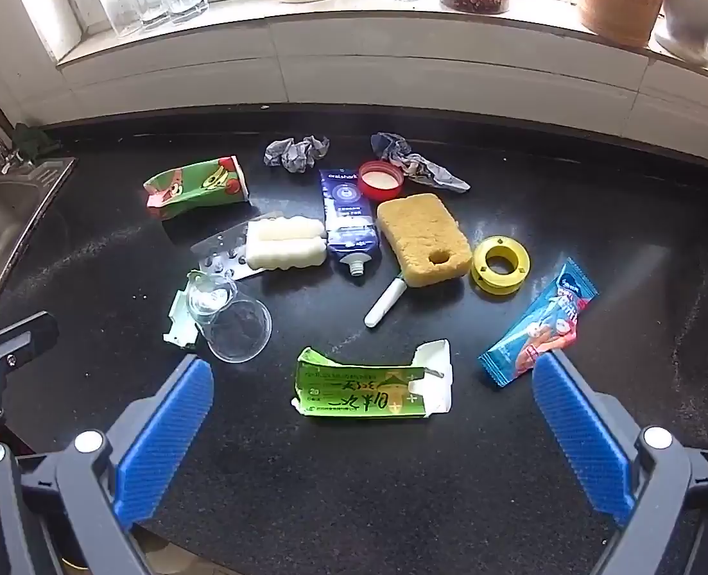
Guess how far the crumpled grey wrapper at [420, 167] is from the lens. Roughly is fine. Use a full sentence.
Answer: The picture puts the crumpled grey wrapper at [420, 167] at a depth of 40 centimetres.
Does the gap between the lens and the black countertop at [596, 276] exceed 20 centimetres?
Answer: yep
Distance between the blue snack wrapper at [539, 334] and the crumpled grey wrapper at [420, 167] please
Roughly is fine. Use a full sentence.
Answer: The segment joining the blue snack wrapper at [539, 334] and the crumpled grey wrapper at [420, 167] has a length of 21 centimetres.
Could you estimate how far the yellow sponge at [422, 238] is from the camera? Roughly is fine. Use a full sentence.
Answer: The yellow sponge at [422, 238] appears at a camera distance of 35 centimetres.
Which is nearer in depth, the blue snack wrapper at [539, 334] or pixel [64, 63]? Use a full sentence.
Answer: Between the blue snack wrapper at [539, 334] and pixel [64, 63], the one that comes first in depth is the blue snack wrapper at [539, 334].
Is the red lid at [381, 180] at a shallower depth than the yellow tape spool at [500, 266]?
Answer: nope
